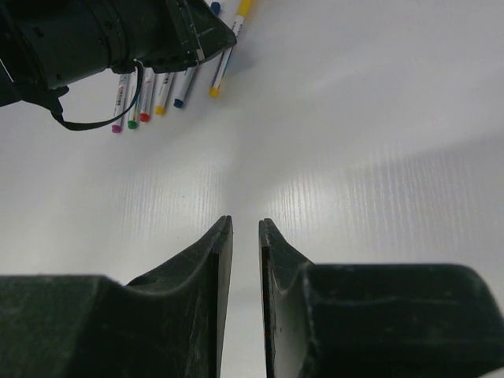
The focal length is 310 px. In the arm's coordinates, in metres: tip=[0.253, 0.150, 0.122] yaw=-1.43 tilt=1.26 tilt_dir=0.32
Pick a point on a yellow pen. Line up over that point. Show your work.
Yellow pen: at (214, 90)
Going straight down, the gripper lands at: (321, 250)
Gap right in the image ≈ -0.107 m
Gap up in the image ≈ 0.179 m
Image right, in the arm's axes = (cos(yaw), sin(yaw)) = (cos(-1.43), sin(-1.43)) = (0.140, -0.990)
Image up, in the arm's axes = (-sin(yaw), cos(yaw)) = (0.990, 0.140)
Move = gap right × image right + gap up × image up = -0.107 × (0.140, -0.990) + 0.179 × (0.990, 0.140) = (0.162, 0.131) m
Goal = tip + move = (0.253, 0.150) + (0.162, 0.131) = (0.415, 0.281) m
Length of the move = √(0.162² + 0.131²) = 0.208 m
Already lined up (within 0.02 m)? 0.208 ≥ 0.02, so no
